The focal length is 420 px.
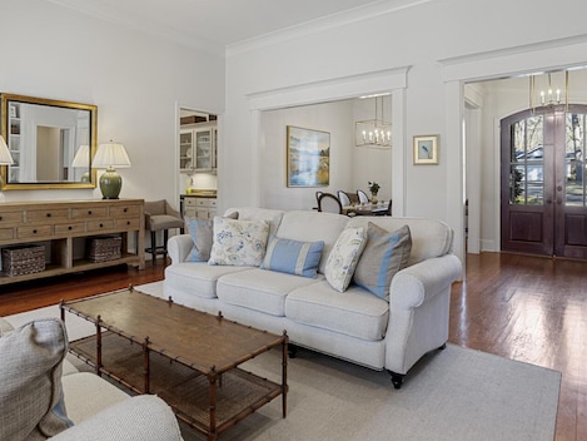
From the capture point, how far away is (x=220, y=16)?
17.1ft

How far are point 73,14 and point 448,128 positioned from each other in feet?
14.7

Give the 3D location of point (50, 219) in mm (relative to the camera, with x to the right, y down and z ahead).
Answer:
(-2521, -10, 4278)

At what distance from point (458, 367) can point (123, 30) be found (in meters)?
5.26

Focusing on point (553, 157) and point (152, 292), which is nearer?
point (152, 292)

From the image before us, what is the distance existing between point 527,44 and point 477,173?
116 inches

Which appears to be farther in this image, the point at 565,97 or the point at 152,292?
the point at 565,97

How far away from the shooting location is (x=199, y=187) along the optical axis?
8.76m

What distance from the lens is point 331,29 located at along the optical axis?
5304 millimetres

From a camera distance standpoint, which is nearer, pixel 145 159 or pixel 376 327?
pixel 376 327

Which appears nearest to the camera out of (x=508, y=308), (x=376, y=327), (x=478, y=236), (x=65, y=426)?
(x=65, y=426)

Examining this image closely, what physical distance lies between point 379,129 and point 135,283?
5939mm

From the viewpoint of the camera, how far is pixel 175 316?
2343mm

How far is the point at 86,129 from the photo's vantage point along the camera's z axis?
4.91m

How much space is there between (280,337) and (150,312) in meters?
0.87

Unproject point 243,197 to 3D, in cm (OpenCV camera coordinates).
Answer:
(-79, -37, 653)

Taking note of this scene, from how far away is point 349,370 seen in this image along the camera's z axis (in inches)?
101

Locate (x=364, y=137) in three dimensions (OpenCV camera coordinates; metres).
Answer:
(1.51, -1.77, 8.74)

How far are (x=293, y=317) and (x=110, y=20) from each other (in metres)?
4.52

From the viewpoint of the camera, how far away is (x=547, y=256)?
6385 millimetres

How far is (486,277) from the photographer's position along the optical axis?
499 centimetres

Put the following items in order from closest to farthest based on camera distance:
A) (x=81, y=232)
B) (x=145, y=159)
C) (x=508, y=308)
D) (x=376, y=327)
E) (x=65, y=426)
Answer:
(x=65, y=426) → (x=376, y=327) → (x=508, y=308) → (x=81, y=232) → (x=145, y=159)

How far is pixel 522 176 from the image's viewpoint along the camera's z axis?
6.59 m
